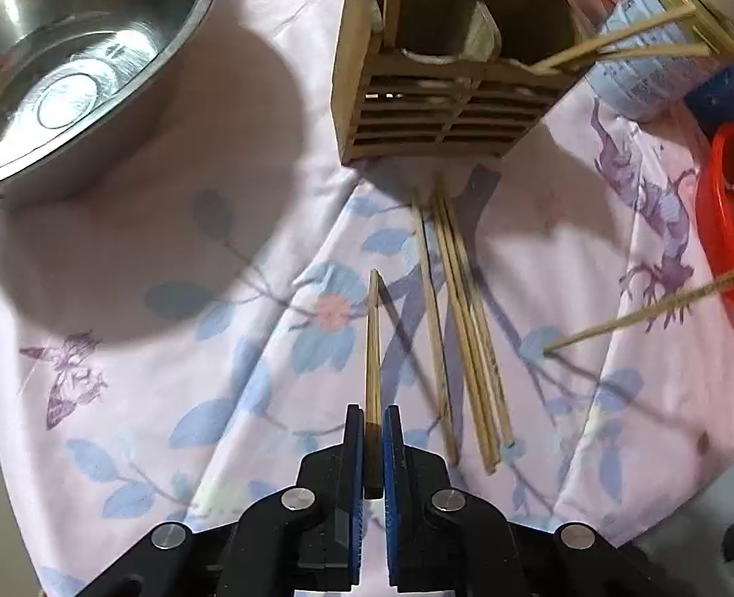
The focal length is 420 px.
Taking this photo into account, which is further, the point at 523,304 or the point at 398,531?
the point at 523,304

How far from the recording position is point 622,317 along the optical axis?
325 millimetres

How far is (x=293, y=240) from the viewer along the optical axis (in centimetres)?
28.2

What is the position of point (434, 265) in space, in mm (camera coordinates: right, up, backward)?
(49, 24, -299)

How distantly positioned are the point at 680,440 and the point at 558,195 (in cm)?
27.6

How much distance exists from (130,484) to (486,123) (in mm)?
353

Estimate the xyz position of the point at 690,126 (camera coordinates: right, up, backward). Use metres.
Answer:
(0.421, 0.230, -0.388)

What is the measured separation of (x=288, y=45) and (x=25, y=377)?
0.341m

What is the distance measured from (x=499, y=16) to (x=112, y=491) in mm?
413

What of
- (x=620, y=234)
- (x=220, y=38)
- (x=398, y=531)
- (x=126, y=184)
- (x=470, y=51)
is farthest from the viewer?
(x=620, y=234)

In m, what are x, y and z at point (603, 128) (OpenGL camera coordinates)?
(0.247, 0.181, -0.362)

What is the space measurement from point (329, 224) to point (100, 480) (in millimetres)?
247

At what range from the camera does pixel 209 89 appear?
0.950ft

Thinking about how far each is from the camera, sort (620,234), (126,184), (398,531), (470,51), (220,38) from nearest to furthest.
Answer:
1. (398,531)
2. (470,51)
3. (126,184)
4. (220,38)
5. (620,234)

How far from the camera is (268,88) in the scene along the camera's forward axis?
0.299 metres

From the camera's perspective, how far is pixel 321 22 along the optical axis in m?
0.323

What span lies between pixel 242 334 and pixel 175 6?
0.266 metres

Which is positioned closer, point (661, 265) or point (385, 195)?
point (385, 195)

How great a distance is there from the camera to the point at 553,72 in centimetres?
21.1

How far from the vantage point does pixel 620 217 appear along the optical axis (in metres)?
0.345

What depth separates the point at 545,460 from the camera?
0.288 metres

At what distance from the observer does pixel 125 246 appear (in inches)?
10.16

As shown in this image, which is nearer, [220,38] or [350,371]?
[350,371]
